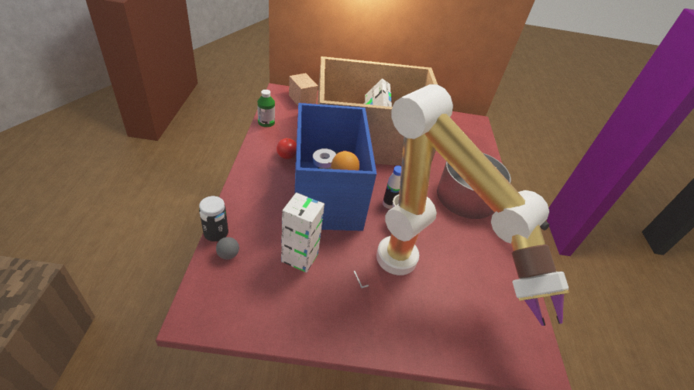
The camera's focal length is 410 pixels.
> quick check: the bottle located at (392, 187) or the point at (352, 321) closer to cam?
Should be the point at (352, 321).
> How much distance separates the camera from the point at (82, 354) (millimetres)?
It's about 1735mm away.
> Work out how far the jar located at (214, 218) is from the camera's viewpoint. (in millimetres)
It's roughly 1014mm from the lens.
> Which is closer: the point at (212, 233), the point at (280, 145)?
Going with the point at (212, 233).
> Checking: how far is the point at (382, 162) from my camera right now (millimetres)?
1393mm.
> How far does the camera sit from the box located at (301, 231) (millimetres)?
947mm, roughly.
